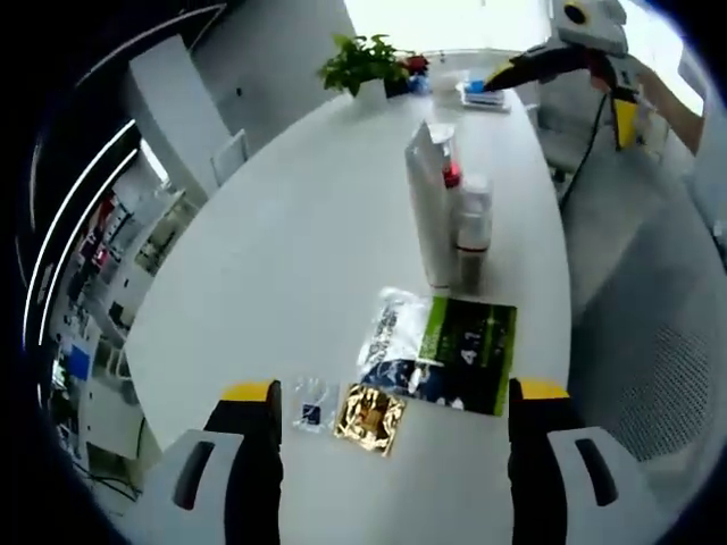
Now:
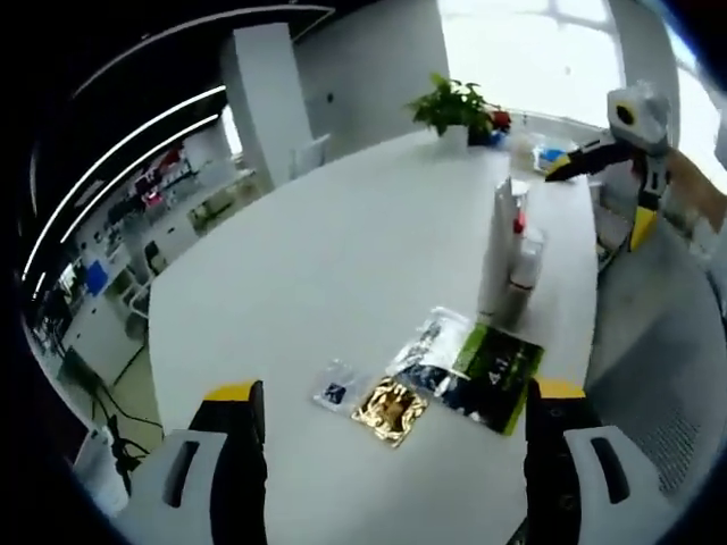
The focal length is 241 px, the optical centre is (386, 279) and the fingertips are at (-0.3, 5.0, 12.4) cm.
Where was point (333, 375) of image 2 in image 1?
[304, 395]
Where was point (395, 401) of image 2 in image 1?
[371, 408]
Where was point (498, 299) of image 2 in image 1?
[449, 268]
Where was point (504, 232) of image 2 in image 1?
[434, 190]
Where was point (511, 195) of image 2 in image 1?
[433, 145]
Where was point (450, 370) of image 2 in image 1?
[418, 360]
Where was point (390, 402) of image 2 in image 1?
[366, 410]
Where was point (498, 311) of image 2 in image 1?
[453, 282]
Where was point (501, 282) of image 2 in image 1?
[447, 247]
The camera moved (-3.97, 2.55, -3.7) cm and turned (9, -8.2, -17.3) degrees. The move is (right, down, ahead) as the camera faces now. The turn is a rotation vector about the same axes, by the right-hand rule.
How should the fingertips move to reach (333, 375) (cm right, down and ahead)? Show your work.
Match in image 1: (304, 395)
Lens distortion: too large to triangulate
Estimated depth ≈ 27.6 cm
Right of the camera ≈ -6.5 cm
Down from the camera ≈ 11.9 cm
Offset = (right, down, depth) - fingertips = (-6.5, 11.9, 27.6) - (-0.3, 5.0, 12.4) = (-6.2, 6.9, 15.2) cm
Between the fingers? no
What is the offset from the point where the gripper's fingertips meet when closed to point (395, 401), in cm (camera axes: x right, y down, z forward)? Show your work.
Match in image 1: (371, 408)
Lens distortion: small
Corrected for the turn = (371, 408) rotated by (-9, 8.2, 17.3) degrees = (358, 453)
Shift in y = 453 - 401 = 52 px
Pixels from centre = 453 - 279 = 174 px
Depth = (focal length · move down - pixels from centre · move ahead) / shift = (241 · 2.55 - 174 · (-3.7)) / 52 = (614.55 - (-643.8)) / 52 = 1258.35 / 52 = 24.2 cm
Right of the camera ≈ 1.0 cm
Down from the camera ≈ 13.5 cm
Offset = (right, down, depth) - fingertips = (1.0, 13.5, 24.2) - (-0.3, 5.0, 12.4) = (1.3, 8.5, 11.8) cm
Between the fingers? no
